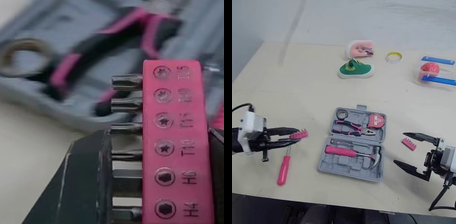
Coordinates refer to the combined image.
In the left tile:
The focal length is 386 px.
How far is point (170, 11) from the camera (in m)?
0.294
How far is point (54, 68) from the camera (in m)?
0.254
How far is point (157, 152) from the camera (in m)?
0.090
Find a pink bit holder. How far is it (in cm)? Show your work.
Pixel: (176, 151)
Edge pixels: (143, 149), (208, 149)
Size in pixels = 208 - 143 = 65 px
Physical size ~ 1.6 cm
Depth = focal length * physical size / size in pixels = 386 * 1.6 / 65 = 9.5 cm
